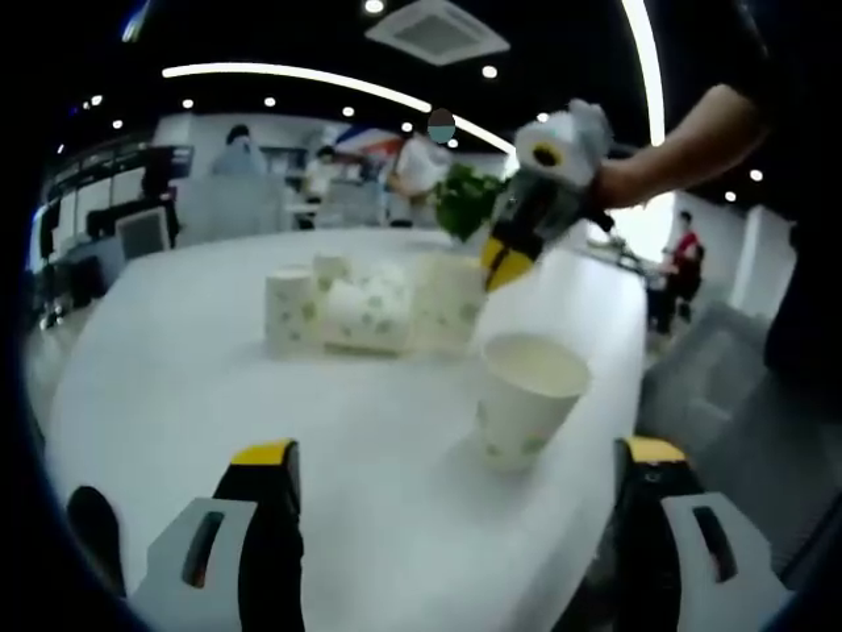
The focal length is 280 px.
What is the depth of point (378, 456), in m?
0.174
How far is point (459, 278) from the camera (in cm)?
25.5
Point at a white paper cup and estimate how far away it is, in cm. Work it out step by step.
Pixel: (366, 316)
Endpoints: (361, 350), (370, 283)
Span in the image = √((370 − 361)² + (350 − 283)²) = 68 px
True span ≈ 7.0 cm
Distance = focal length × true span ÷ span in the image = 280 × 7.0 ÷ 68 = 28.8 cm
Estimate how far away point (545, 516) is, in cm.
14.2
